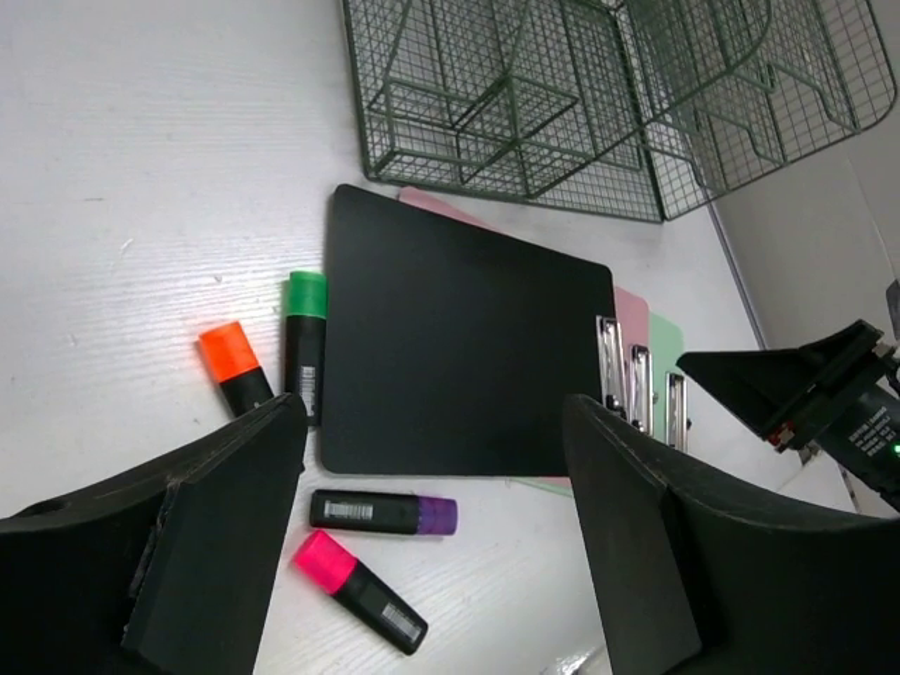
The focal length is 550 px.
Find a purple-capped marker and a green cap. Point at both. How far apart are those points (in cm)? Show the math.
Purple-capped marker: pixel (335, 509), depth ~ 34.6 cm
Green cap: pixel (307, 287), depth ~ 36.9 cm
Difference across the image ~ 14.4 cm
Depth difference = 36.9 - 34.6 = 2.3 cm
Distance = sqrt(difference across the image**2 + depth difference**2) = sqrt(14.4**2 + 2.3**2) = 14.6 cm
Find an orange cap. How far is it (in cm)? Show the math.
Pixel: (227, 350)
Edge pixels: (216, 328), (237, 374)
Span in the image = sqrt((237 - 216)**2 + (374 - 328)**2) = 51 px
Actual span ~ 3.1 cm
Distance = focal length * actual span / span in the image = 550 * 3.1 / 51 = 33.4 cm
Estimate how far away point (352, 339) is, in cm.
39.0
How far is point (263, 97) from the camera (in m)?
0.403
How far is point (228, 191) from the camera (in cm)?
37.2
